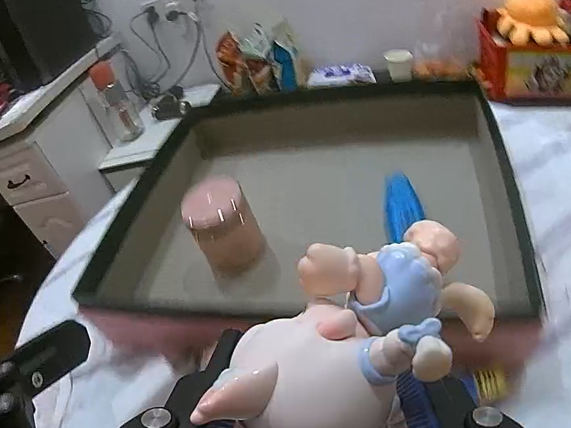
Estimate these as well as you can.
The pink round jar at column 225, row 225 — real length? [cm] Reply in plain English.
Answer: My estimate is 7.2 centimeters.
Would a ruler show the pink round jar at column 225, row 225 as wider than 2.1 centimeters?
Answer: Yes.
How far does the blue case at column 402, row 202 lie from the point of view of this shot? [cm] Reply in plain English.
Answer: I'd estimate 27.9 centimeters.
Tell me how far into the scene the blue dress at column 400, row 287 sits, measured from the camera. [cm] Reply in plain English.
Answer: That's 10.1 centimeters.
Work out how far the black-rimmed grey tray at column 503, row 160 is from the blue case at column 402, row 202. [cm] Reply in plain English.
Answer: Looks like 7.7 centimeters.
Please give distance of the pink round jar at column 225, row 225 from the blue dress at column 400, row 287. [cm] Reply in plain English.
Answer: Around 18.0 centimeters, point to point.
